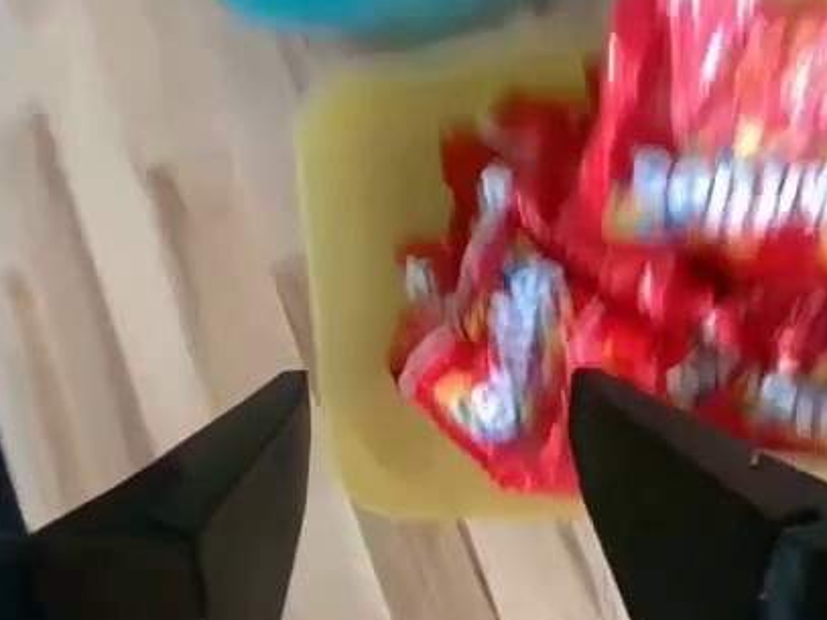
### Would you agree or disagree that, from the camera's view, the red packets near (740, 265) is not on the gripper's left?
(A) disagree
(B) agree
B

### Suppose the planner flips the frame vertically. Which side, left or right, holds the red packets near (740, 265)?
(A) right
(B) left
A

